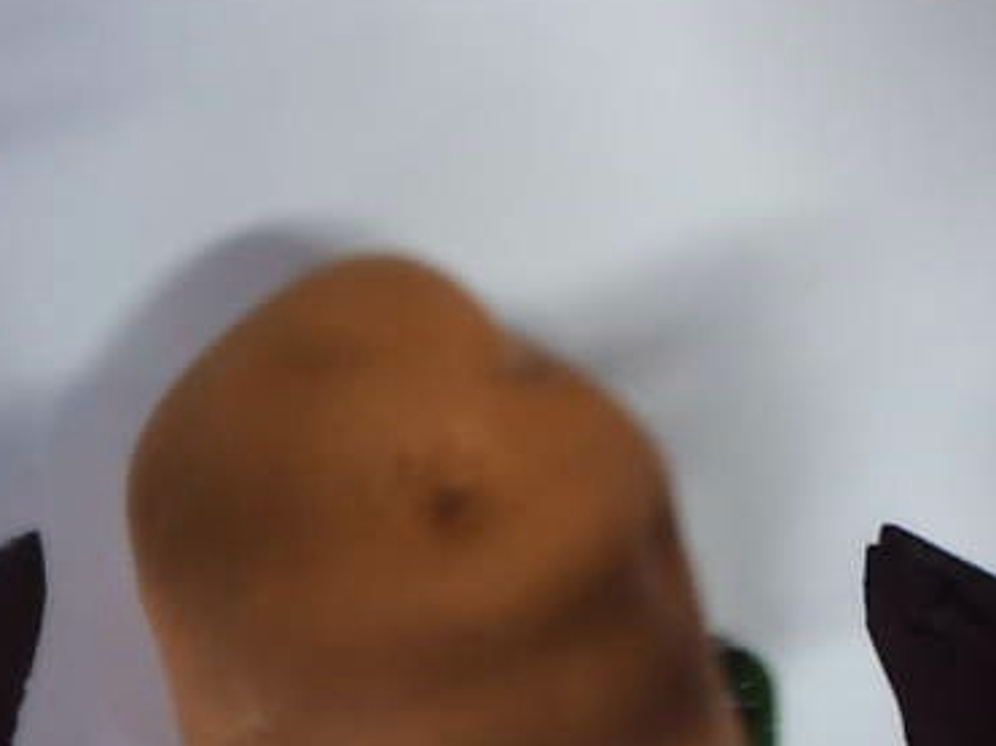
How far ahead of your fingertips is the potato, counting only the way the gripper faces (centimetres)?
0.6 centimetres.
What's the planar correction from the current tool axis to the potato (centimetres)?
Left by 0.4 centimetres, then down by 0.5 centimetres.
